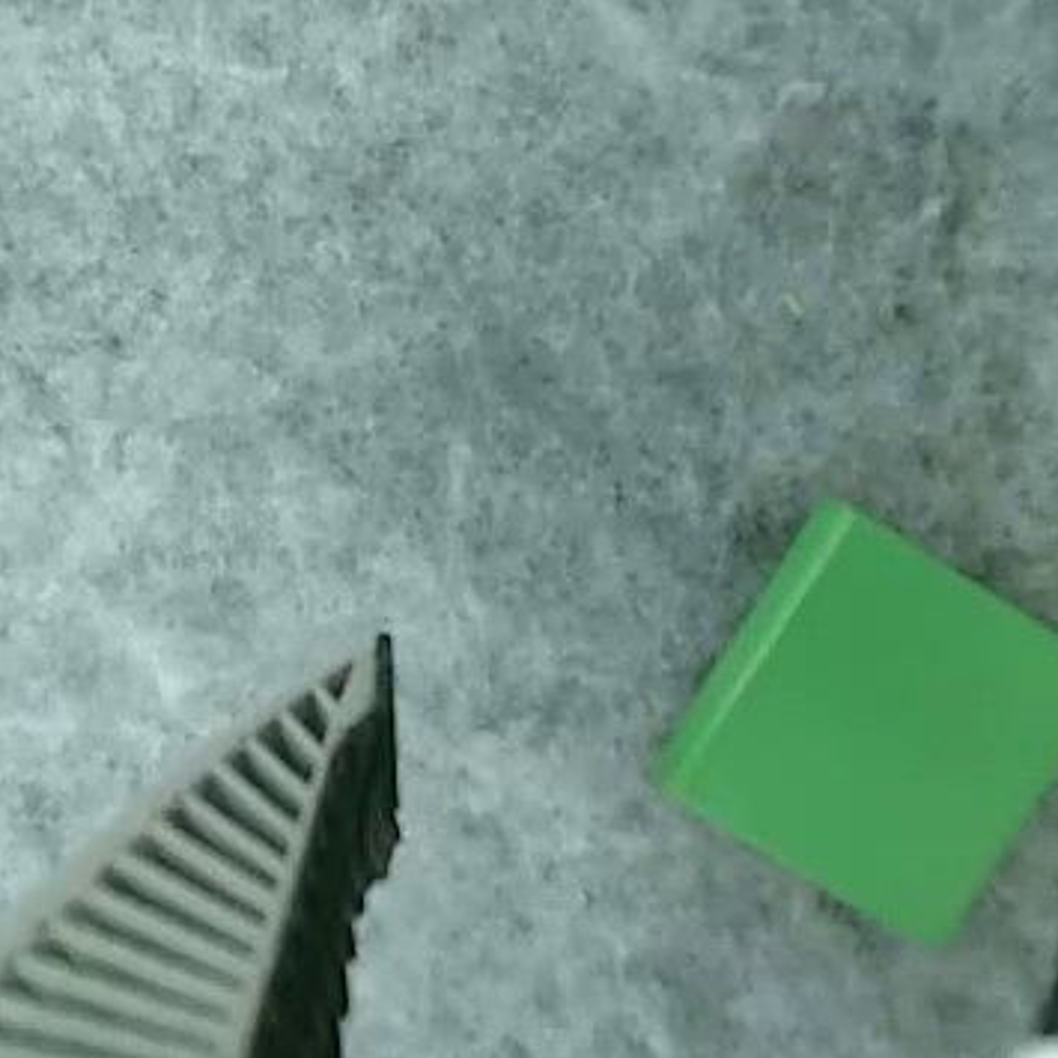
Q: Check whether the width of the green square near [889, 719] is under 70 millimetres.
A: yes
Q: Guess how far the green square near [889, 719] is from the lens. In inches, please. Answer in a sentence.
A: The camera sees the green square near [889, 719] at a depth of 5.1 inches.
